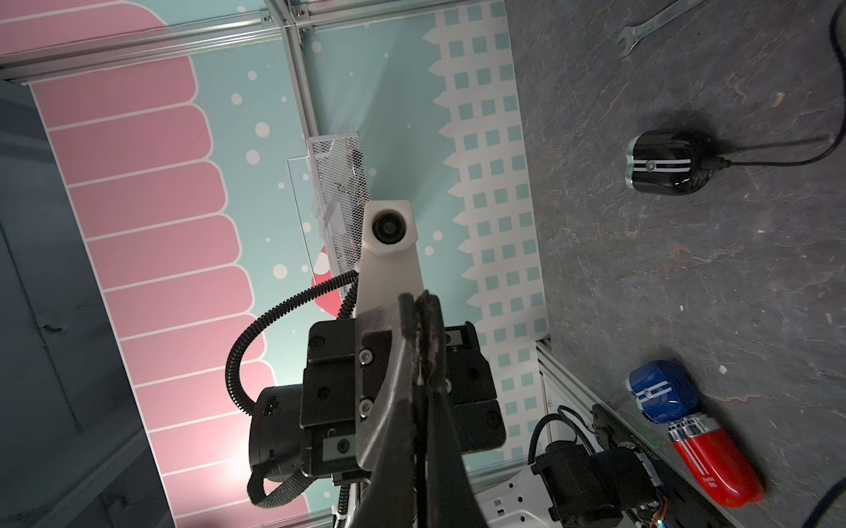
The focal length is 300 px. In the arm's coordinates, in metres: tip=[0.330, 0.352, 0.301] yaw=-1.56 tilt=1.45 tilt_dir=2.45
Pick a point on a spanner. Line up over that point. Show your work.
Spanner: at (632, 34)
Where the gripper would land: right of the picture
Offset right in the picture ≈ -0.264 m
Offset up in the picture ≈ -0.141 m
Picture right, in the arm's axes = (cos(yaw), sin(yaw)) = (cos(-1.56), sin(-1.56)) = (0.011, -1.000)
Picture up, in the arm's axes = (-sin(yaw), cos(yaw)) = (1.000, 0.011)
Move = offset right × picture right + offset up × picture up = -0.264 × (0.011, -1.000) + (-0.141) × (1.000, 0.011) = (-0.144, 0.262) m
Target = tip + move = (0.330, 0.352) + (-0.144, 0.262) = (0.186, 0.614) m
Distance to move = √((-0.144)² + 0.262²) = 0.299 m
Lined up before moving (within 0.02 m)? 0.299 ≥ 0.02, so no
